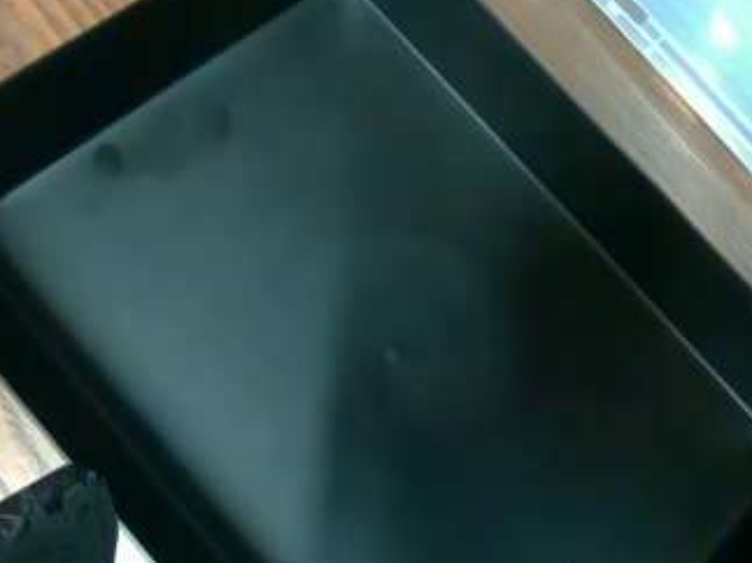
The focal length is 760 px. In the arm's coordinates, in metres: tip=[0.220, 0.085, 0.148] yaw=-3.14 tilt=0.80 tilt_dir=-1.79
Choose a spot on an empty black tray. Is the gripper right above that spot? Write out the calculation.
Empty black tray: at (380, 282)
Spot straight below the gripper: (321, 490)
Error right in the picture ≈ 0.016 m
Error up in the picture ≈ 0.069 m
Picture right, in the arm's axes = (cos(yaw), sin(yaw)) = (cos(-3.14), sin(-3.14)) = (-1.000, -0.002)
Picture up, in the arm's axes = (-sin(yaw), cos(yaw)) = (0.002, -1.000)
Move = error right × picture right + error up × picture up = 0.016 × (-1.000, -0.002) + 0.069 × (0.002, -1.000) = (-0.016, -0.069) m
Target = tip + move = (0.220, 0.085) + (-0.016, -0.069) = (0.204, 0.016) m
Length of the move = √((-0.016)² + (-0.069)²) = 0.071 m
Lined up (within 0.02 m)? 0.071 ≥ 0.02, so no
